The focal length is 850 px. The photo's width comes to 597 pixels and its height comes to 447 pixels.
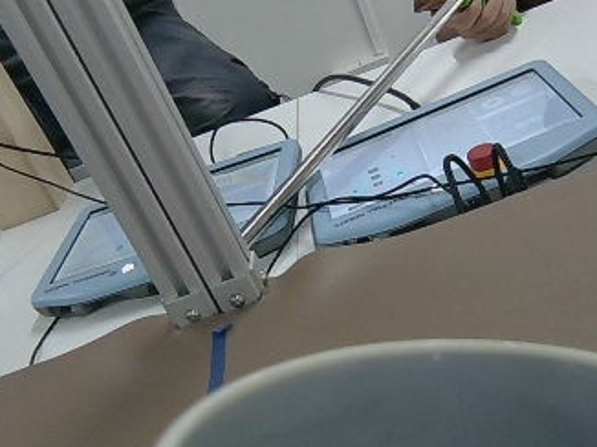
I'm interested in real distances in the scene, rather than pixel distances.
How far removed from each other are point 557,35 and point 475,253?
0.647m

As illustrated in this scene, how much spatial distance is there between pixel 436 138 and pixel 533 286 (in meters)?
0.425

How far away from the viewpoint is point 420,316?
502mm

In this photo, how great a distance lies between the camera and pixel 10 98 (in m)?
1.233

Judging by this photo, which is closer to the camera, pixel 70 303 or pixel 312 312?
pixel 312 312

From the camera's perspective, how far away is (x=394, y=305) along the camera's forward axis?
20.54 inches

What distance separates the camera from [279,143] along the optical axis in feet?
3.390

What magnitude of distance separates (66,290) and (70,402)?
0.365 m

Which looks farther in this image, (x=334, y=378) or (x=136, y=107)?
(x=136, y=107)

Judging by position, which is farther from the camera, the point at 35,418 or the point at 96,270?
the point at 96,270

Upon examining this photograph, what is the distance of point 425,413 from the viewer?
0.143 m

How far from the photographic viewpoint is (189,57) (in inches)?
56.13

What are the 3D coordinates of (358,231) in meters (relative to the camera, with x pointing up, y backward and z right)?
(-0.008, -0.783, 0.055)

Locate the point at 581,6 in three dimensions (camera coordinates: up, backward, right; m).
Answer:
(0.296, -1.136, 0.385)

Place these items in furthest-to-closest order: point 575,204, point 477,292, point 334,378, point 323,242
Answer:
point 323,242
point 575,204
point 477,292
point 334,378

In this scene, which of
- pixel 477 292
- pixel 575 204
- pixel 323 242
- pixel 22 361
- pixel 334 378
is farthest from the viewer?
pixel 22 361

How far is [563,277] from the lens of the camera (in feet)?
1.564

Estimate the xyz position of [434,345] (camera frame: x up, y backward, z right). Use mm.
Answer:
(-21, -142, 23)

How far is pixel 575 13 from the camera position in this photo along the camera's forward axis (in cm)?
111.8

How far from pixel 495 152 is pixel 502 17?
0.532 m

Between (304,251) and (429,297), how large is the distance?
0.341 metres

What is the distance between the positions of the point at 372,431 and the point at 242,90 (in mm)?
1255

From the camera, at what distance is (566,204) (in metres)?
0.541
